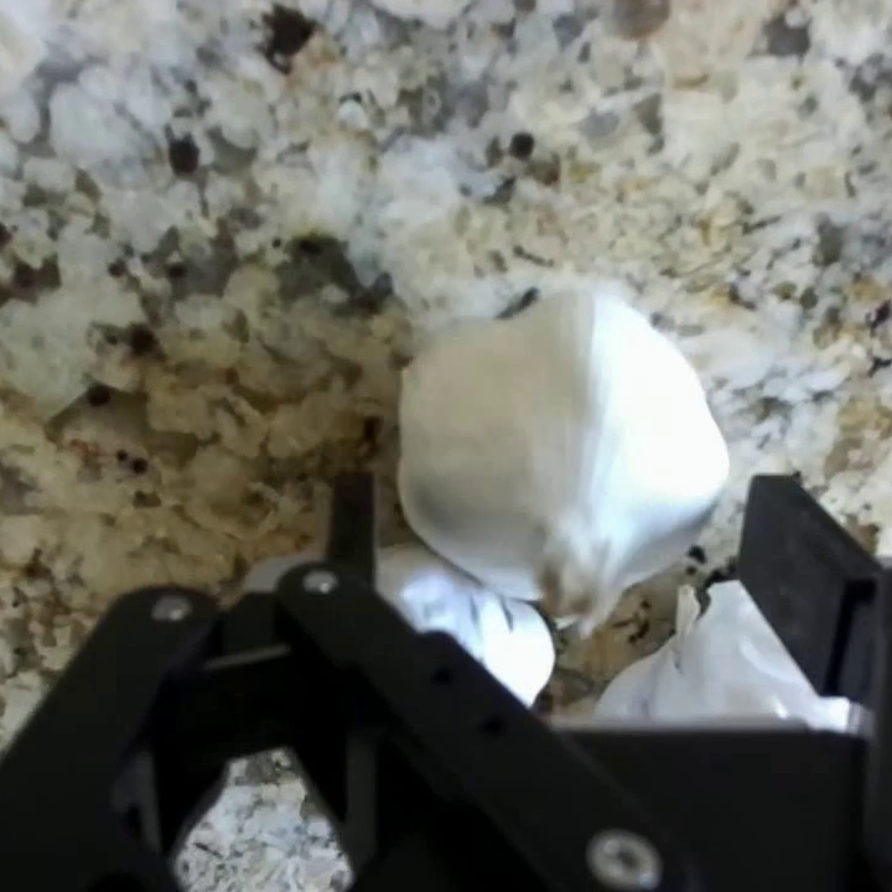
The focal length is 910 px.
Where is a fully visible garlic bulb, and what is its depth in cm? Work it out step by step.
Pixel: (563, 432)
Edge pixels: (433, 551), (674, 347)
Span in pixels = √((674 - 433)² + (551 - 347)²) = 316 px
True span ≈ 5.6 cm
Distance from the camera = focal length × true span / span in pixels = 910 × 5.6 / 316 = 16.1 cm
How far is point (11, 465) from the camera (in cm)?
19.3
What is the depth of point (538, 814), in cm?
7.3
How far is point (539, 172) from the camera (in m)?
0.169
